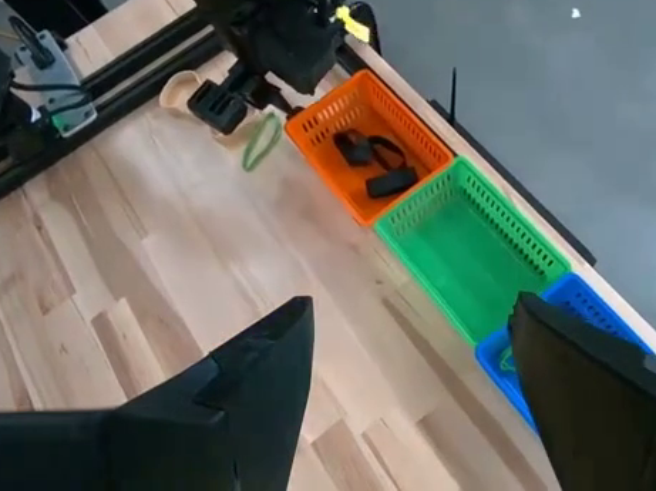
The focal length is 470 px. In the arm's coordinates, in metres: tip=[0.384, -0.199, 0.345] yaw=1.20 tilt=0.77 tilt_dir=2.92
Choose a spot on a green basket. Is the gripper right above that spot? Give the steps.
Green basket: pixel (474, 251)
Going straight down, the gripper lands at: (440, 402)
Gap right in the image ≈ 0.043 m
Gap up in the image ≈ 0.144 m
Image right, in the arm's axes = (cos(yaw), sin(yaw)) = (cos(1.20), sin(1.20)) = (0.362, 0.932)
Image up, in the arm's axes = (-sin(yaw), cos(yaw)) = (-0.932, 0.362)
Move = gap right × image right + gap up × image up = 0.043 × (0.362, 0.932) + 0.144 × (-0.932, 0.362) = (-0.119, 0.092) m
New position = tip + move = (0.384, -0.199) + (-0.119, 0.092) = (0.265, -0.107) m
Length of the move = √((-0.119)² + 0.092²) = 0.150 m
Lined up (within 0.02 m)? 0.150 ≥ 0.02, so no
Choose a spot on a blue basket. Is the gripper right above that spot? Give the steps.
Blue basket: pixel (569, 293)
Going straight down, the gripper lands at: (440, 402)
Gap right in the image ≈ 0.120 m
Gap up in the image ≈ 0.088 m
Image right, in the arm's axes = (cos(yaw), sin(yaw)) = (cos(1.20), sin(1.20)) = (0.362, 0.932)
Image up, in the arm's axes = (-sin(yaw), cos(yaw)) = (-0.932, 0.362)
Move = gap right × image right + gap up × image up = 0.120 × (0.362, 0.932) + 0.088 × (-0.932, 0.362) = (-0.039, 0.144) m
New position = tip + move = (0.384, -0.199) + (-0.039, 0.144) = (0.345, -0.055) m
Length of the move = √((-0.039)² + 0.144²) = 0.149 m
Lined up (within 0.02 m)? 0.149 ≥ 0.02, so no
